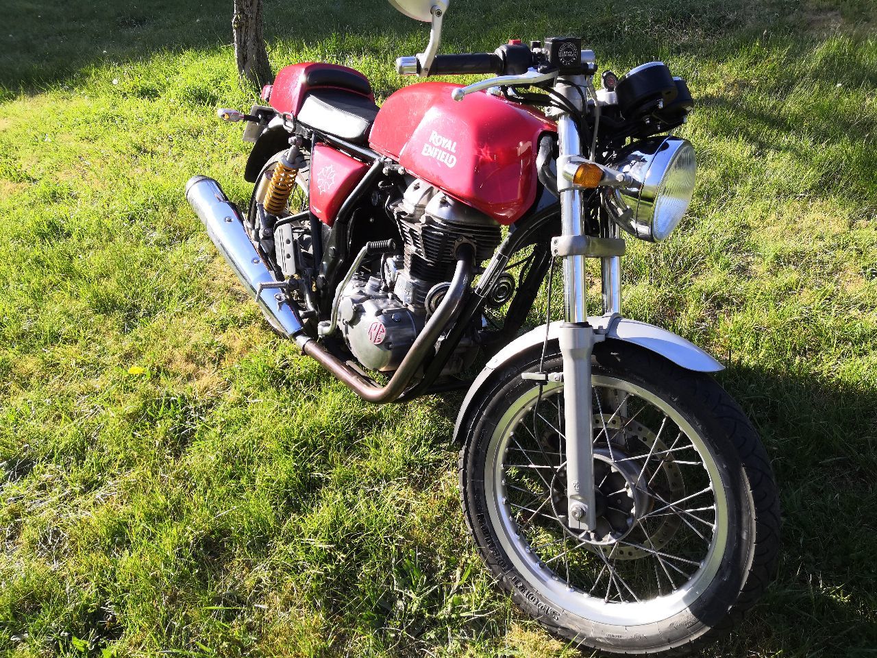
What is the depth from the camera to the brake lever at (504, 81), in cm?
108.1
